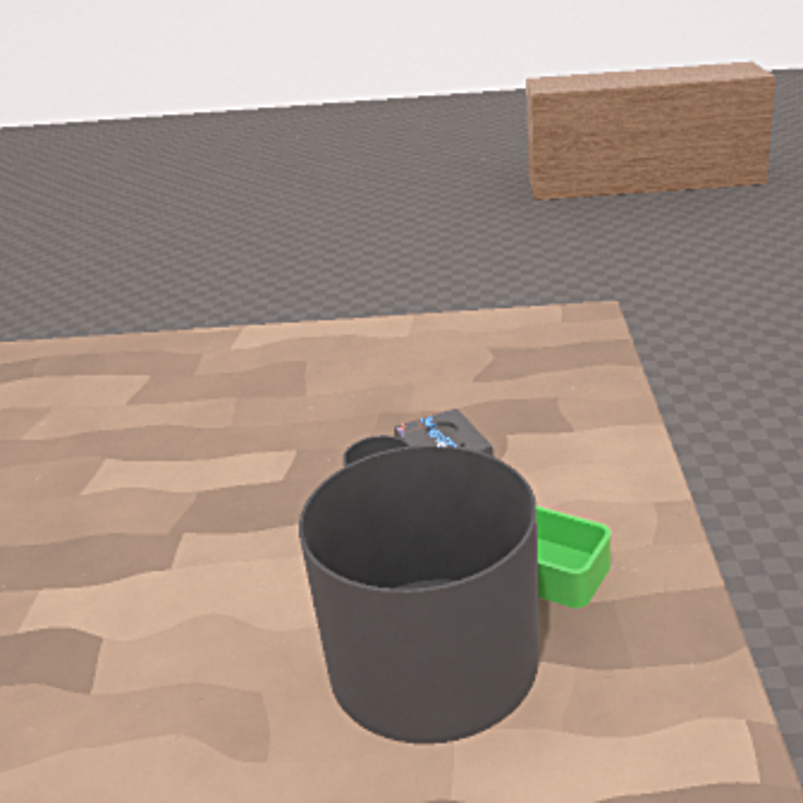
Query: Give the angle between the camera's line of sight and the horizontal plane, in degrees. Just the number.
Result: 30
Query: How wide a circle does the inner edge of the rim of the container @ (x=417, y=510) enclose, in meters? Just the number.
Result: 0.122
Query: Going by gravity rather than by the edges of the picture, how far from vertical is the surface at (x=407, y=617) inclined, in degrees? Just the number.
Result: 1
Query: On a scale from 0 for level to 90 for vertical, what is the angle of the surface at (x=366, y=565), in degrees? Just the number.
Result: 89
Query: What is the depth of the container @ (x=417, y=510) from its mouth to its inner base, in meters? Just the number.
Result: 0.099
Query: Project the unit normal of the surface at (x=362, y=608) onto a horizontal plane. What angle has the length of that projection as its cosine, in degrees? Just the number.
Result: 1
